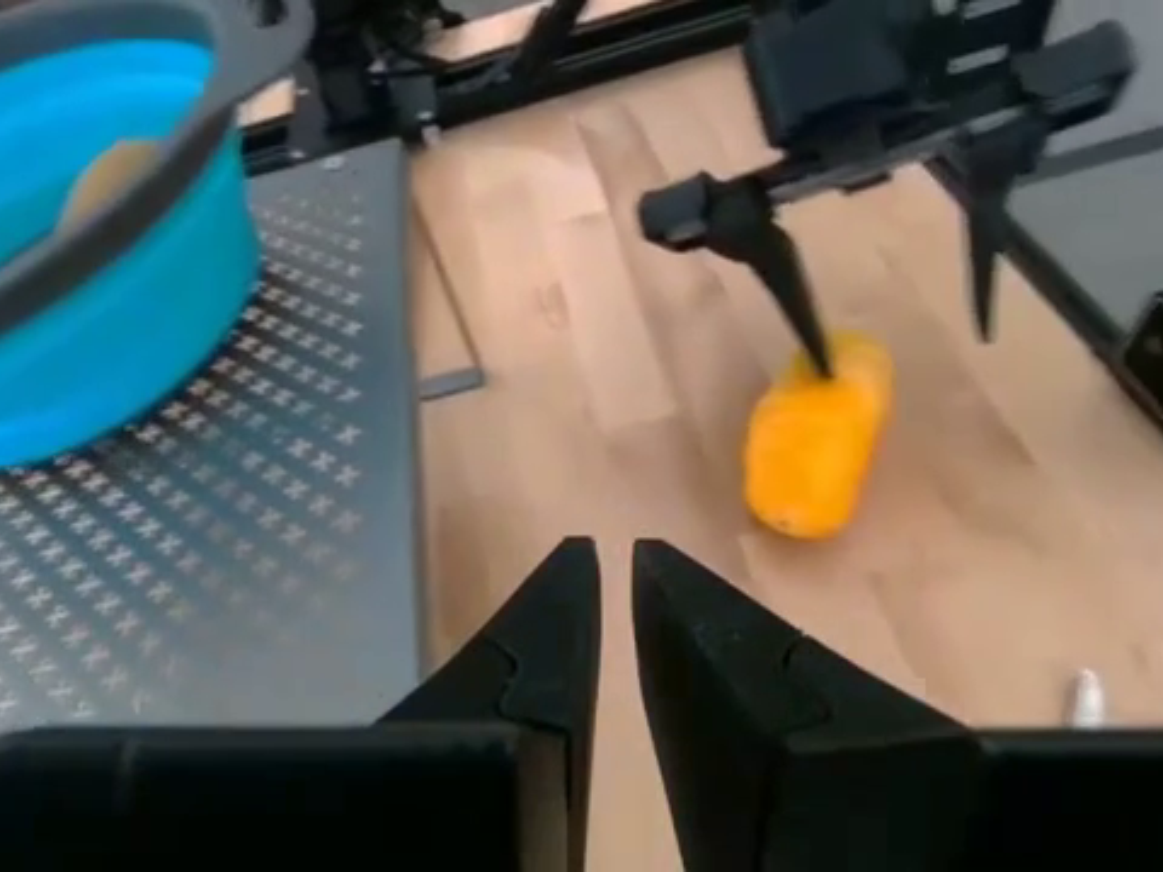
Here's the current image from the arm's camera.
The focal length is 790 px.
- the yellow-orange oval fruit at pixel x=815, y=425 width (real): 5.2 centimetres
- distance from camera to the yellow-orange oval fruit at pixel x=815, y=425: 33.2 centimetres
